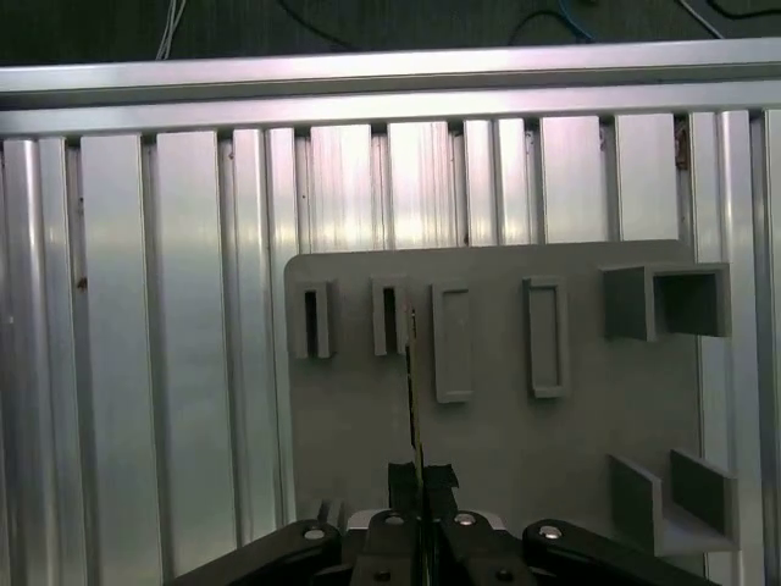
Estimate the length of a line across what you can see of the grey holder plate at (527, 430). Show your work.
Actual size ≈ 20.8 cm
Opposite edges: (292, 408), (697, 396)
Apparent size = √((697 - 292)² + (408 - 396)²) = 405 px
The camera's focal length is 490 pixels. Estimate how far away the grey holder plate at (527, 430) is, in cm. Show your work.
Depth = focal length × actual size / apparent size = 490 × 20.8 / 405 = 25.2 cm
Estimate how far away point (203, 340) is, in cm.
25.1
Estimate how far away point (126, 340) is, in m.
0.251
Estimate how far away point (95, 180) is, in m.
0.251
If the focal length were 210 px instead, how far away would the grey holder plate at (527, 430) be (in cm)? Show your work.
Depth = focal length × actual size / apparent size = 210 × 20.8 / 405 = 10.8 cm
